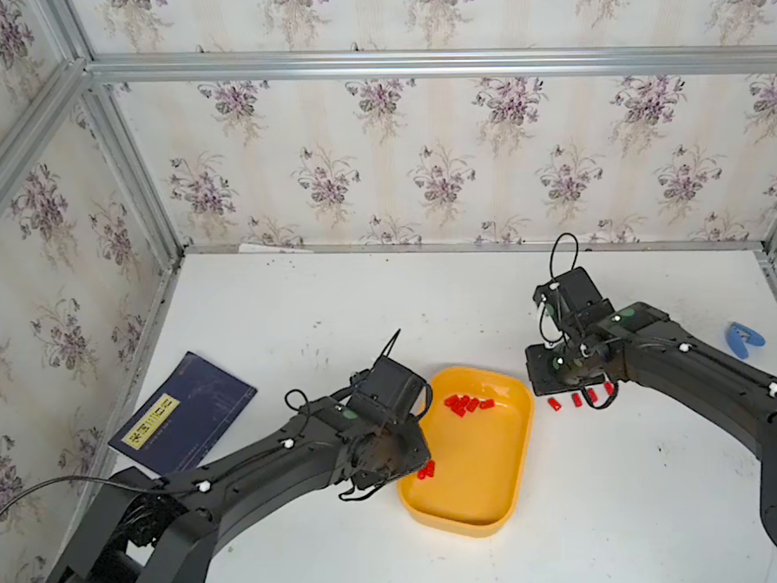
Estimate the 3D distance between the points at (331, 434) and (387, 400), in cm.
9.8
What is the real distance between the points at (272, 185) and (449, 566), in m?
0.728
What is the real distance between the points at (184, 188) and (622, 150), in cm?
79.1
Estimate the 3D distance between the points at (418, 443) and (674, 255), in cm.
70.1
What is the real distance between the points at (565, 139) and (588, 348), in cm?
54.3
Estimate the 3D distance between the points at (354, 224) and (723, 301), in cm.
70.3
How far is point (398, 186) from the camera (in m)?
1.172
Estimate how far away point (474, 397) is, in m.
1.007
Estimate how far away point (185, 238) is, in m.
1.244
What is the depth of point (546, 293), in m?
0.763
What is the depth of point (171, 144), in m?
1.084
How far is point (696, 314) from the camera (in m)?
1.134
